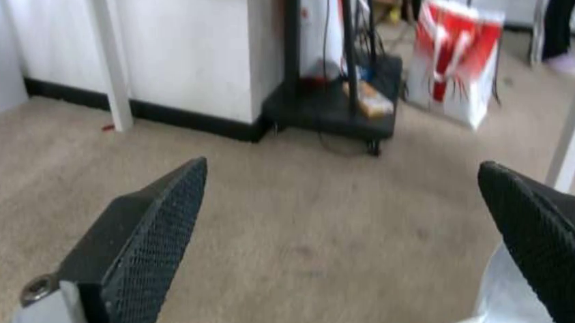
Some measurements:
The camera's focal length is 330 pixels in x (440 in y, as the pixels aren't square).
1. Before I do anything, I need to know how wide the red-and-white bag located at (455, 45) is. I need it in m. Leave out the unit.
0.288
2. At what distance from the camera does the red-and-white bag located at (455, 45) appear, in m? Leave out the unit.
1.144
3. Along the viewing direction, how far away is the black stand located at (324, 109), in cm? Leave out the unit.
106.5
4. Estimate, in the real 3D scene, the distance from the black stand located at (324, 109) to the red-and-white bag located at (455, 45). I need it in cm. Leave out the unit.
49.7
